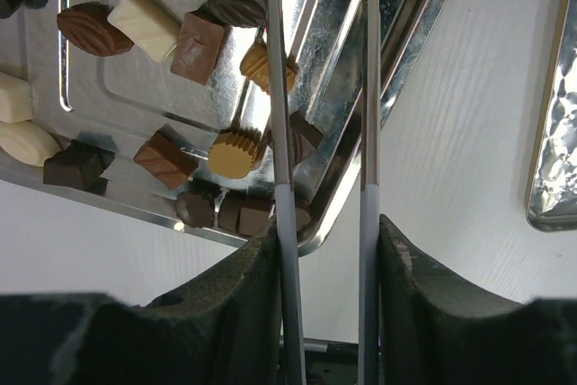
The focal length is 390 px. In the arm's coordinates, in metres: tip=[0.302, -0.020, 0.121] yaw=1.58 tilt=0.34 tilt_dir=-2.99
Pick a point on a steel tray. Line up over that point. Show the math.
Steel tray: pixel (105, 99)
Where the gripper would land: (339, 108)
Offset right in the picture ≈ -0.148 m
Offset up in the picture ≈ 0.006 m
Picture right, in the arm's axes = (cos(yaw), sin(yaw)) = (cos(1.58), sin(1.58)) = (-0.009, 1.000)
Picture up, in the arm's axes = (-sin(yaw), cos(yaw)) = (-1.000, -0.009)
Move = offset right × picture right + offset up × picture up = -0.148 × (-0.009, 1.000) + 0.006 × (-1.000, -0.009) = (-0.005, -0.148) m
Target = tip + move = (0.302, -0.020) + (-0.005, -0.148) = (0.297, -0.168) m
Distance to move = √((-0.005)² + (-0.148)²) = 0.148 m
Lined up already (within 0.02 m)? 0.148 ≥ 0.02, so no
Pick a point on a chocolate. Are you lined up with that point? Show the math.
Chocolate: pixel (84, 25)
Where the gripper would land: (339, 108)
Offset right in the picture ≈ -0.135 m
Offset up in the picture ≈ 0.054 m
Picture right, in the arm's axes = (cos(yaw), sin(yaw)) = (cos(1.58), sin(1.58)) = (-0.009, 1.000)
Picture up, in the arm's axes = (-sin(yaw), cos(yaw)) = (-1.000, -0.009)
Move = offset right × picture right + offset up × picture up = -0.135 × (-0.009, 1.000) + 0.054 × (-1.000, -0.009) = (-0.053, -0.135) m
Target = tip + move = (0.302, -0.020) + (-0.053, -0.135) = (0.249, -0.155) m
Distance to move = √((-0.053)² + (-0.135)²) = 0.145 m
Lined up (within 0.02 m)? 0.145 ≥ 0.02, so no
